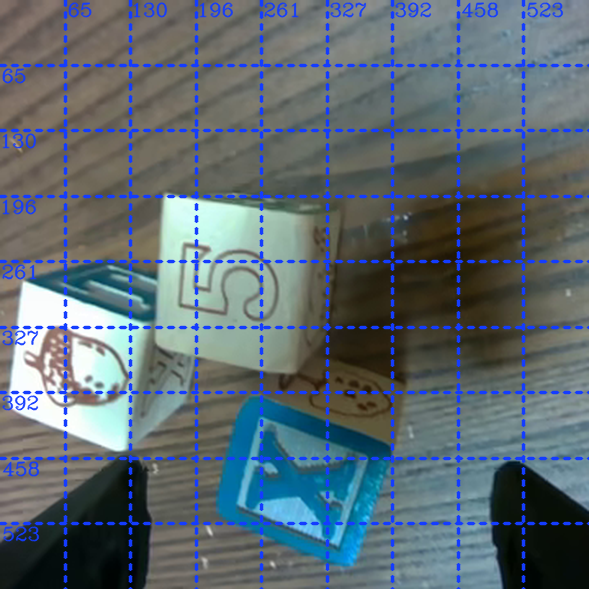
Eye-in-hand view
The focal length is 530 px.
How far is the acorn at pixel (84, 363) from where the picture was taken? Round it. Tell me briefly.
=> Depth: 11 centimetres.
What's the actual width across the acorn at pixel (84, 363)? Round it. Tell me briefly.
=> 2 centimetres or so.
